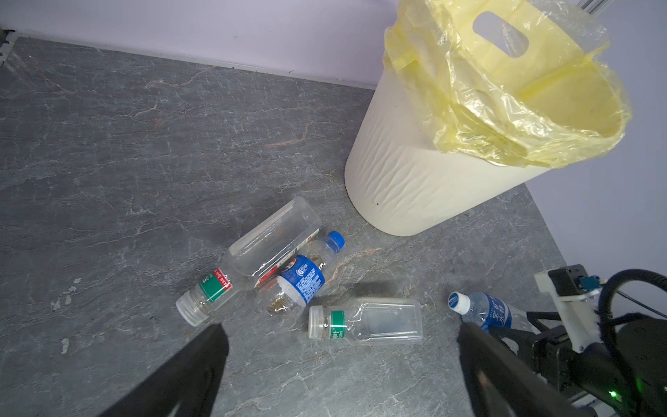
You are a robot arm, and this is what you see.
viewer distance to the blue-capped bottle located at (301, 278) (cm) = 32.1
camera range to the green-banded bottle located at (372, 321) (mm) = 329
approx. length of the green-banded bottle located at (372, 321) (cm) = 16.3
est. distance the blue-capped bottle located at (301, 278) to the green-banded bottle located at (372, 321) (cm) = 11.5
